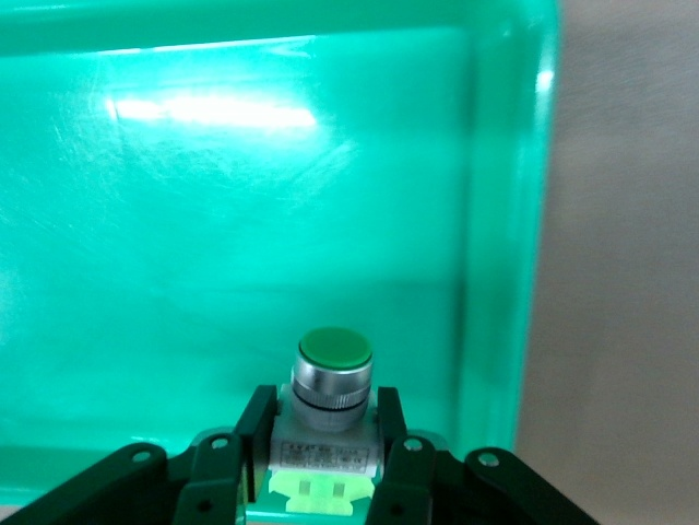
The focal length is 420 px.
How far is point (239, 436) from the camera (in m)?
0.121
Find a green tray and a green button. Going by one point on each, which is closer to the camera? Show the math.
Green tray: at (236, 175), depth ≈ 18.0 cm
Green button: at (339, 349), depth ≈ 14.0 cm
Compare the depths: 14.0 < 18.0
Closer: green button
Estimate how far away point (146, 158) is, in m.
0.181
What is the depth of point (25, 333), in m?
0.223
